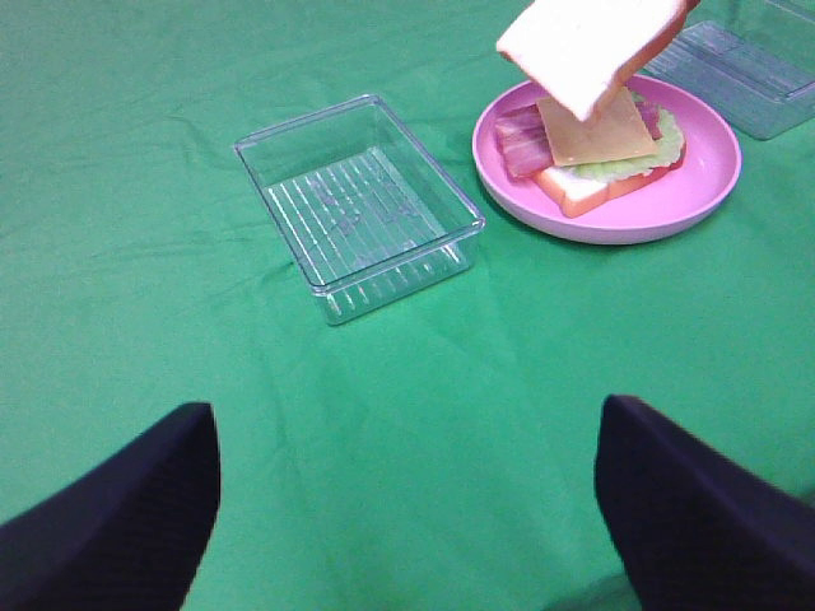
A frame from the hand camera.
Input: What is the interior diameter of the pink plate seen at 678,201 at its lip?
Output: Approx. 7.9in
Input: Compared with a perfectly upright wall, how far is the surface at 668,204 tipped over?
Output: Approx. 87 degrees
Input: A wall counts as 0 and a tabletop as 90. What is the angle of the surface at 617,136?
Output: Approx. 84 degrees
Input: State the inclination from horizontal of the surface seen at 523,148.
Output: Approx. 15 degrees
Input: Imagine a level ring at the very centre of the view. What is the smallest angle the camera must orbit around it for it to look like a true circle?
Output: Approx. 38 degrees
